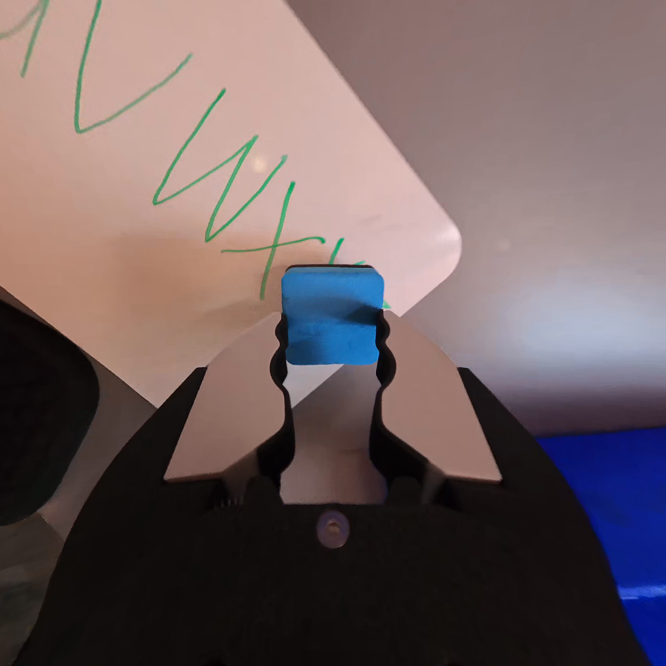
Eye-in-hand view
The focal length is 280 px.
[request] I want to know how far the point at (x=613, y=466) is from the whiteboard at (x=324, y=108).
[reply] Approx. 10.6 inches
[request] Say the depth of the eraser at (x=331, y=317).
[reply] Approx. 5.5 inches
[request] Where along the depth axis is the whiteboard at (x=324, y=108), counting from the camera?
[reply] Approx. 5.8 inches
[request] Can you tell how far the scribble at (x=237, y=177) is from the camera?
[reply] Approx. 6.2 inches
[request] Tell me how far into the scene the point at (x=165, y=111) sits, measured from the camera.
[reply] Approx. 5.8 inches
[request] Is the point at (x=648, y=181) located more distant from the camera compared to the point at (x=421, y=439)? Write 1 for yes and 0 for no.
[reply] 1
